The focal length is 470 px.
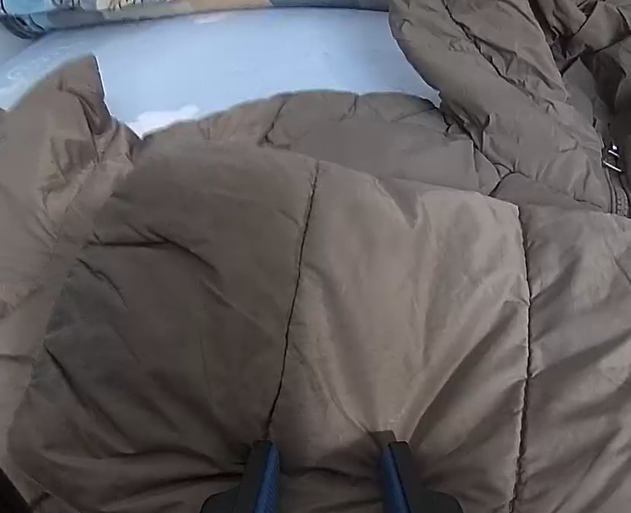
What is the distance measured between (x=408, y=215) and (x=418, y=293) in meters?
0.025

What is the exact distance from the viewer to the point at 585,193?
0.574ft

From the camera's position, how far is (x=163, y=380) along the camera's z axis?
11.7cm

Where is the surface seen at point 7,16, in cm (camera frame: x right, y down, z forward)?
(-55.5, -47.1, 63.9)

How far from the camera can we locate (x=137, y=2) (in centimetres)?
54.0

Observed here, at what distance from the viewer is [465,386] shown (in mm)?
114

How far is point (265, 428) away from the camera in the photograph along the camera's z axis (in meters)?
0.112

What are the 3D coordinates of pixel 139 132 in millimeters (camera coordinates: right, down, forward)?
(-129, -95, 324)

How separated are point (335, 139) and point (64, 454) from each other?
0.171 meters

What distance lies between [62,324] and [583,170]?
0.215m

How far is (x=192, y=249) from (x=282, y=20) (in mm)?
441

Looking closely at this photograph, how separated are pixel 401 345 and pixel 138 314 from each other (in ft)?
0.242

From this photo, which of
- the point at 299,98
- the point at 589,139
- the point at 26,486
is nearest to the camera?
the point at 26,486

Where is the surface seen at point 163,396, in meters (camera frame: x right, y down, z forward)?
(-0.041, 0.036, 0.116)

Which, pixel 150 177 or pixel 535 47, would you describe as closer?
pixel 150 177

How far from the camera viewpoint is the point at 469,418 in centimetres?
11.0

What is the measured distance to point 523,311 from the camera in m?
0.123

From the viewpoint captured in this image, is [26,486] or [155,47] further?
[155,47]

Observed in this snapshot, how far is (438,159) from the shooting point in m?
0.199

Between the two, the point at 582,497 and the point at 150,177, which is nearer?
the point at 582,497

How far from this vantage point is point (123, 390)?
117 mm

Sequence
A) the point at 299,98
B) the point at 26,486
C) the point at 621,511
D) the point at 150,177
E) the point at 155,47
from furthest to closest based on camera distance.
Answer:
the point at 155,47, the point at 299,98, the point at 150,177, the point at 26,486, the point at 621,511

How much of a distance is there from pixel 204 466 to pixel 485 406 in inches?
2.95
